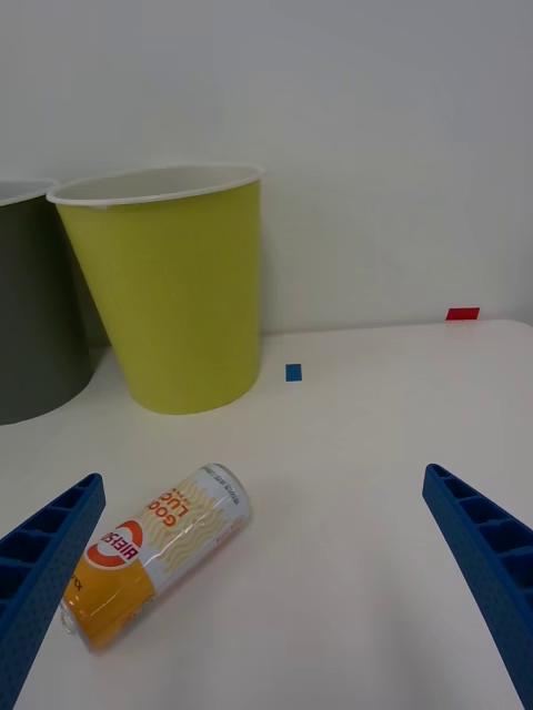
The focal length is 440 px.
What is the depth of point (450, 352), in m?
0.55
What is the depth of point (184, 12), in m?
0.42
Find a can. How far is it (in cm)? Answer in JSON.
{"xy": [113, 580], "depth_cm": 25.8}
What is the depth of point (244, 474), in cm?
38.9
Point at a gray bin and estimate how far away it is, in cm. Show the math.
Pixel: (43, 344)
Edges: (46, 181), (46, 411)
Size in pixels = 411 - 181 = 230 px
Real size ≈ 25.7 cm
Depth = focal length * real size / size in pixels = 440 * 25.7 / 230 = 49.2 cm
